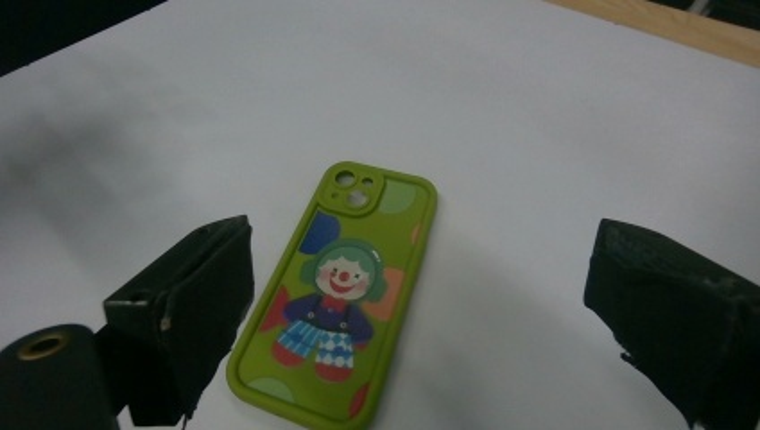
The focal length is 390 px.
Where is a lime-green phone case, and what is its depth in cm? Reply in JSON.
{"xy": [312, 353], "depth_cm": 19.1}
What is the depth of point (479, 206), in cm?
24.7
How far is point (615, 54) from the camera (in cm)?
32.6
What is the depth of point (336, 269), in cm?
21.6
